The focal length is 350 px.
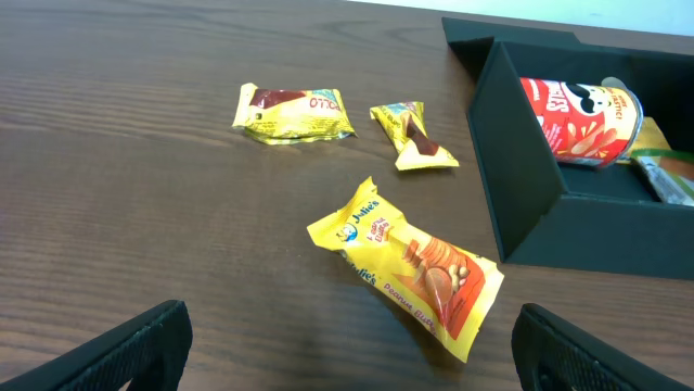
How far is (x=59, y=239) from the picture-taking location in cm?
23.9

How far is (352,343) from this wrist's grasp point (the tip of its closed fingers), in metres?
0.127

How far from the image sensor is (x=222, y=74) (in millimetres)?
384

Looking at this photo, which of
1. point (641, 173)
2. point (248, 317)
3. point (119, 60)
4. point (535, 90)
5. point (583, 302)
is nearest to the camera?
point (248, 317)

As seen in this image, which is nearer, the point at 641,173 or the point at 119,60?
the point at 641,173

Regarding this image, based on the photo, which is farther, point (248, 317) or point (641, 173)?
point (641, 173)

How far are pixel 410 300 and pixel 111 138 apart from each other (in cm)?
28.7

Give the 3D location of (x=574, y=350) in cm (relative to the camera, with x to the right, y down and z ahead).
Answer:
(4.5, 3.1, 7.0)

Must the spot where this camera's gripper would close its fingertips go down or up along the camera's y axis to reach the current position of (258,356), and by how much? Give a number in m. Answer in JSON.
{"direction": "down", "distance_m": 0.058}

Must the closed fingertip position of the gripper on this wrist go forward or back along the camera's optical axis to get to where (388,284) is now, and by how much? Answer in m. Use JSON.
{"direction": "forward", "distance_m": 0.128}

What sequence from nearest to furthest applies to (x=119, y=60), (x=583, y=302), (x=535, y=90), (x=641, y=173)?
(x=583, y=302)
(x=535, y=90)
(x=641, y=173)
(x=119, y=60)

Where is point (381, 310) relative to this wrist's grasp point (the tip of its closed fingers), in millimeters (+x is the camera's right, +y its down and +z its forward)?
(21, 39, 129)

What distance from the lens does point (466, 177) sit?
0.308m

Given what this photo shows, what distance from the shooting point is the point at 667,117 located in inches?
13.55

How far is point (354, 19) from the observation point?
499 mm

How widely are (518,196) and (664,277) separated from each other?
5.00 inches

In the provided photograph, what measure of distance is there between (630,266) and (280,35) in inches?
17.20

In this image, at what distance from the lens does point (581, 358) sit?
68 millimetres

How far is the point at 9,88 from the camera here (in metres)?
0.341

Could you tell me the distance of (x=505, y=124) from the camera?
0.277 m

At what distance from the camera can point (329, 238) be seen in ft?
0.761

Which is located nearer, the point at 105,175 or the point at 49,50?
the point at 105,175

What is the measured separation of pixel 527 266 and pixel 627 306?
6.8 centimetres

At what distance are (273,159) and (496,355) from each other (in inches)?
8.71

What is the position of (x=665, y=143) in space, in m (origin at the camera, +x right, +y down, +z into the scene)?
(0.284, -0.047, 0.314)

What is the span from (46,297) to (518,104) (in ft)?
1.112

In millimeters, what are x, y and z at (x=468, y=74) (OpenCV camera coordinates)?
(144, -146, 423)
